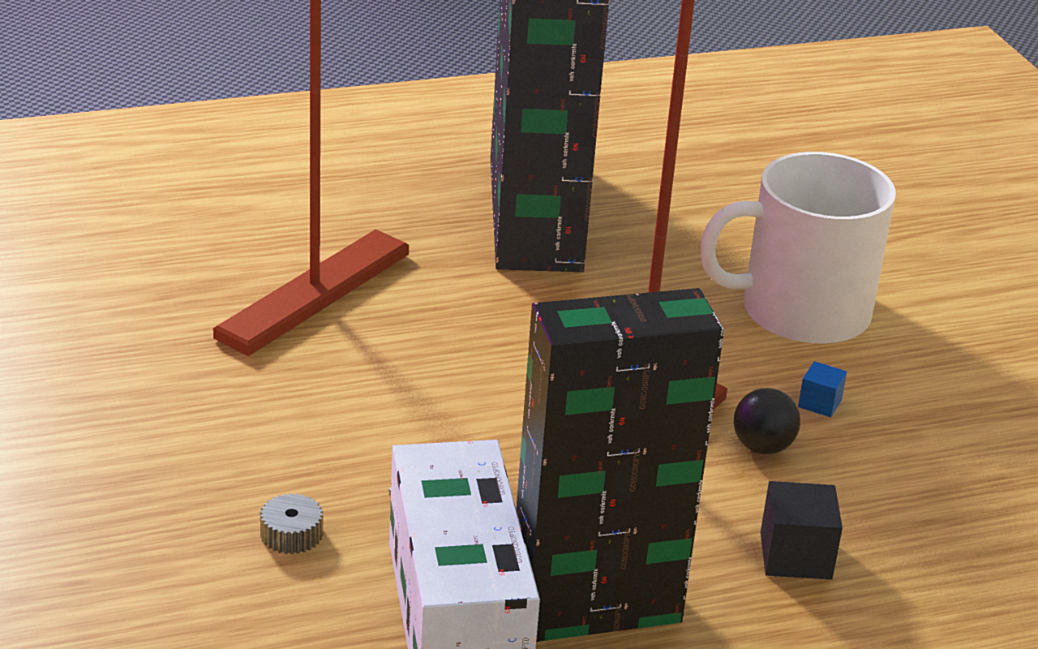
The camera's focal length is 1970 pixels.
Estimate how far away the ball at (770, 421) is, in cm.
116.4
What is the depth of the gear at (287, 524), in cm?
108.0
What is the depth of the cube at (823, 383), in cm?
123.1
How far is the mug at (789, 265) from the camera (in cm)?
131.3
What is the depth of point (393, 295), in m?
1.304
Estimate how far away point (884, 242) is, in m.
1.271
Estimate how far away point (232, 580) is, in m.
1.063
